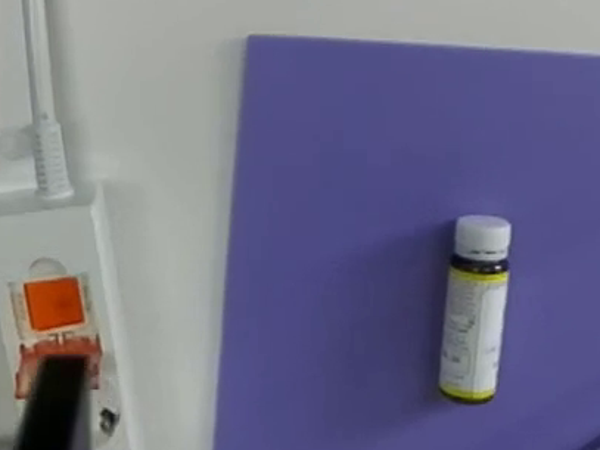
- Along the viewing direction, how far away is the orange-red switch (inches)?
- In camera coordinates, the orange-red switch has a depth of 16.6 in.
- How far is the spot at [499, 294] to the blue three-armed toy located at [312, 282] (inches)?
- There isn't a blue three-armed toy in this view.
- Using depth, how far is the spot at [369, 219] from the spot at [123, 363] (inches)?
- The estimated distance from the spot at [123, 363] to the spot at [369, 219] is 4.8 in.
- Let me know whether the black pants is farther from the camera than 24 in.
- This photo doesn't show any black pants.
- Along the viewing direction, how far away is the spot at [291, 196] (inches)?
- The camera sees the spot at [291, 196] at a depth of 18.1 in.
